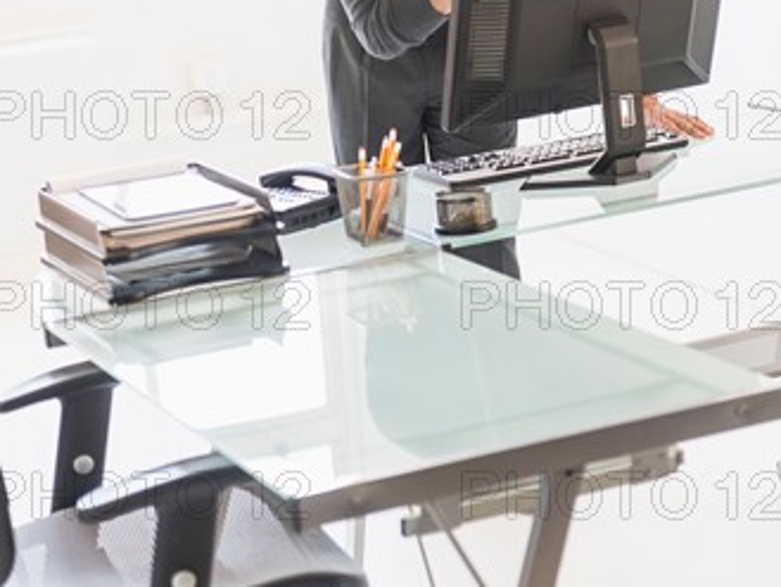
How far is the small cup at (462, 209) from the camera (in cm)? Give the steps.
Opposite edges: (436, 216), (495, 216)
Physical size parallel to the image plane ≈ 9.0 cm
Size in pixels = 495 − 436 = 59 px
Focal length ≈ 2060 px
Depth = focal length × physical size / size in pixels = 2060 × 9.0 / 59 = 314.2 cm
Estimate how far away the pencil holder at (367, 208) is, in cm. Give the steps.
Opposite edges: (356, 164), (356, 242)
Physical size parallel to the image plane ≈ 11.7 cm
Size in pixels = 242 − 164 = 78 px
Depth = focal length × physical size / size in pixels = 2060 × 11.7 / 78 = 309.0 cm
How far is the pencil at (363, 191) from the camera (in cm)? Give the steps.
Opposite edges: (363, 149), (363, 232)
Physical size parallel to the image plane ≈ 12.6 cm
Size in pixels = 232 − 149 = 83 px
Depth = focal length × physical size / size in pixels = 2060 × 12.6 / 83 = 312.7 cm
